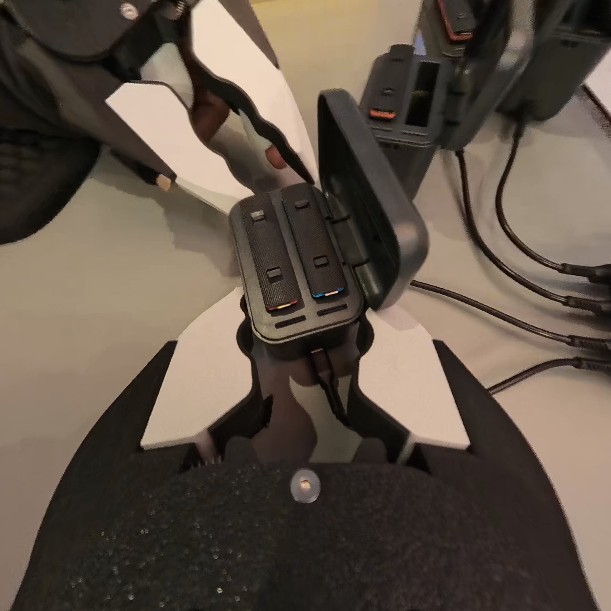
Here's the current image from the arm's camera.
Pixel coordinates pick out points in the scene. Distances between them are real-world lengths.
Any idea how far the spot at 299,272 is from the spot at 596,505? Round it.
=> 17 cm.
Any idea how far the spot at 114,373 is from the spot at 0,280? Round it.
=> 12 cm.
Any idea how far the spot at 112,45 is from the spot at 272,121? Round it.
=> 7 cm.
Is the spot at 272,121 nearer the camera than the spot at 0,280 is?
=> Yes.
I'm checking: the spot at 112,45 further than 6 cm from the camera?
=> Yes.
